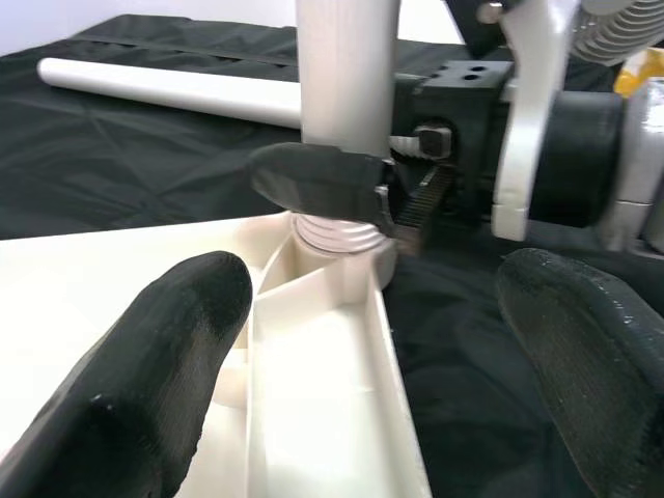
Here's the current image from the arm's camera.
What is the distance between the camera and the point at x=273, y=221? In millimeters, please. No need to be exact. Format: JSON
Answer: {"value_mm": 212}
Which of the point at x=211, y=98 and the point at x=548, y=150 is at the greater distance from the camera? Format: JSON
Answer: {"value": "point at x=211, y=98"}
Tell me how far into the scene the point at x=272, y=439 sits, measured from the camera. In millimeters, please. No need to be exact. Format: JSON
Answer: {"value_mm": 159}
